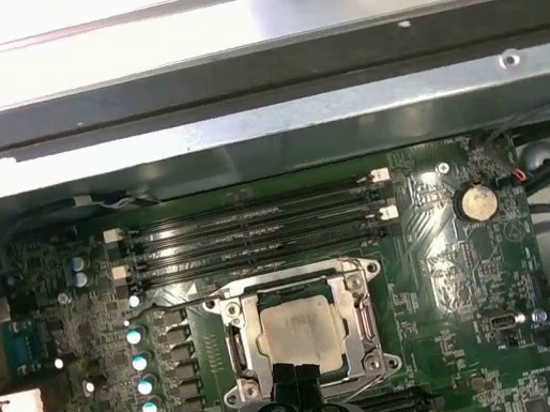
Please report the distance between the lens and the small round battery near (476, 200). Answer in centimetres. 23.8 cm
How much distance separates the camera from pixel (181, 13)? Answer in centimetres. 27.4 cm
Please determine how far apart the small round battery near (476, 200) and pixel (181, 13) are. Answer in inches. 8.4 in
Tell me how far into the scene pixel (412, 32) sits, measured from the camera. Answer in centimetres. 9.4 cm
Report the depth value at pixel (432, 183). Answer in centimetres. 24.4 cm
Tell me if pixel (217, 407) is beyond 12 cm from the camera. yes
